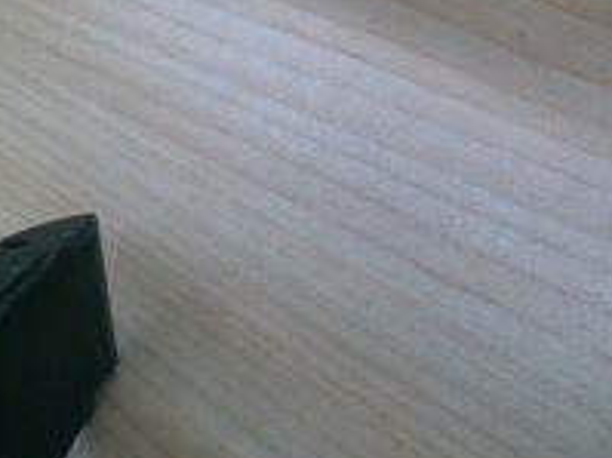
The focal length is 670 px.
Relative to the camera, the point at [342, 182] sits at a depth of 4.3in.
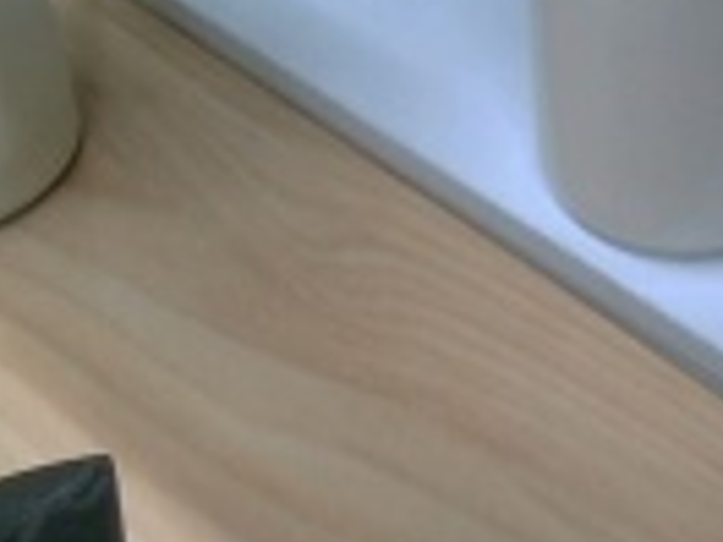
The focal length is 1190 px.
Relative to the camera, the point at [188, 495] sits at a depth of 9.6in.
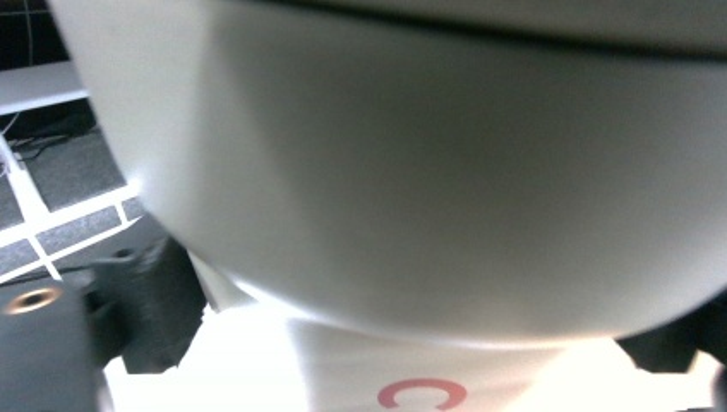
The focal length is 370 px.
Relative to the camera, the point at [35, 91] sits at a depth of 57.9in.
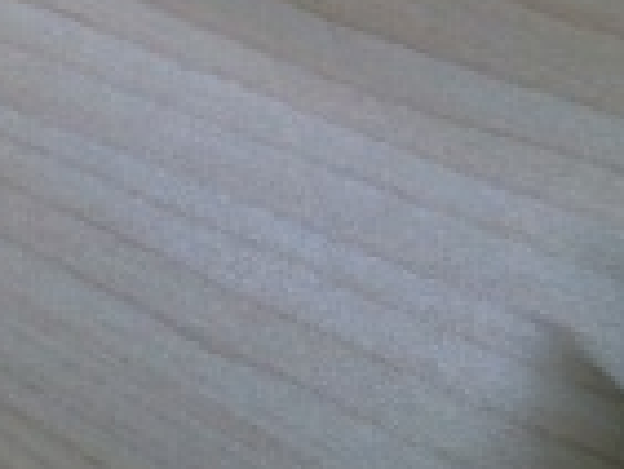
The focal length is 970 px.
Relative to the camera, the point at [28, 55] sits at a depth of 4.4in.
